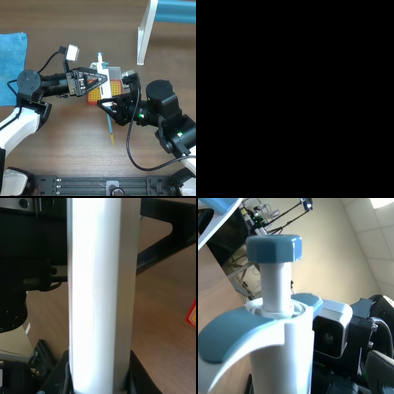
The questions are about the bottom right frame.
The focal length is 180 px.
How far away does the plunger at pixel (x=273, y=248) sit from the point where this was shot? No need to be exact.
Approx. 6 centimeters
Please report the distance between the lens and the surface at (x=215, y=290). No need to be exact.
Approx. 66 centimeters
What distance separates the surface at (x=304, y=227) from the camera? No need to be exact.
Approx. 416 centimeters
I'm wondering how far the plunger at pixel (x=273, y=248) is from the surface at (x=386, y=287). No need to be exact.
Approx. 520 centimeters
Please identify which of the surface at (x=316, y=381) and the surface at (x=386, y=287) is nearest the camera.
The surface at (x=316, y=381)
Please verify whether the lens is less than 30 centimeters from the surface at (x=388, y=346).
Yes
How far does the surface at (x=292, y=329) lie from the point of view of this shot? No need to be exact.
Approx. 7 centimeters
Tell me the distance between the camera and the surface at (x=382, y=229). No need to be exact.
Approx. 371 centimeters
